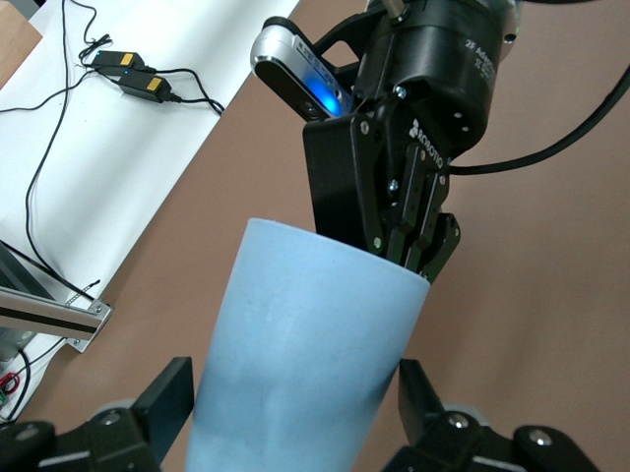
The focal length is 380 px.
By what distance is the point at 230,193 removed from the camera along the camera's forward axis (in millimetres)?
669

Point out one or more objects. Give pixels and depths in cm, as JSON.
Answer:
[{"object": "cup", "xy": [295, 345], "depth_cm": 12.4}]

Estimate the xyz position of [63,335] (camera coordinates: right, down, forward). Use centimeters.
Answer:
(-38.1, 14.3, 56.6)

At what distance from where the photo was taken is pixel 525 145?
60.7cm

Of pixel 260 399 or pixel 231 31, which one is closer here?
pixel 260 399

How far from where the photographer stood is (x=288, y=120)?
0.704 metres

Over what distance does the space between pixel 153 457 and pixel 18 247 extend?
31.97 inches

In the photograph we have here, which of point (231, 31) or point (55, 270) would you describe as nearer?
point (55, 270)

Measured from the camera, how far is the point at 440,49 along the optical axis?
179 mm

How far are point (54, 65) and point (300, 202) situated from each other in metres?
0.720

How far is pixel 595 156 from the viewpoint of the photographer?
0.581 m

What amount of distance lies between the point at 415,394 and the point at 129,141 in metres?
0.792

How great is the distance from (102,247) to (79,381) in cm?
22.5

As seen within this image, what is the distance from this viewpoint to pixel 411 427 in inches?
4.98

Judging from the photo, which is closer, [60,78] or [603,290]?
[603,290]

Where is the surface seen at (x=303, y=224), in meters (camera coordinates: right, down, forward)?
(-0.023, -0.025, 0.623)

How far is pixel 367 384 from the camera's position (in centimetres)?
13.4

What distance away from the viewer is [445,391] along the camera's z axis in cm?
50.3
